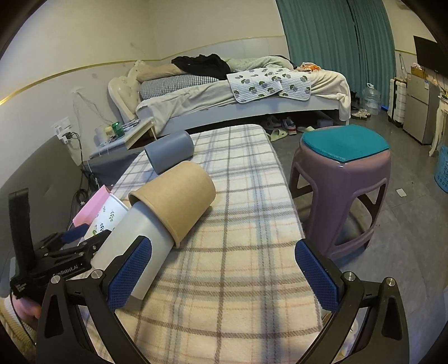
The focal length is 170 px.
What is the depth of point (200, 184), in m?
0.212
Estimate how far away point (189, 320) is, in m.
0.132
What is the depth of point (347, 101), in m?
1.075
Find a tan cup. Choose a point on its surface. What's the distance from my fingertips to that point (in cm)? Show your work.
Where the fingertips would meet: at (224, 235), depth ≈ 12.9 cm
Tan cup: at (182, 192), depth ≈ 19.3 cm
Ahead = object depth - fingertip depth = 19.3 - 12.9 = 6.4 cm
Right of the fingertips ≈ -4.7 cm
Down from the fingertips ≈ -3.1 cm
Straight-line distance = √(ahead² + right² + down²) = √(6.4² + (-4.7)² + (-3.1)²) = 8.5 cm
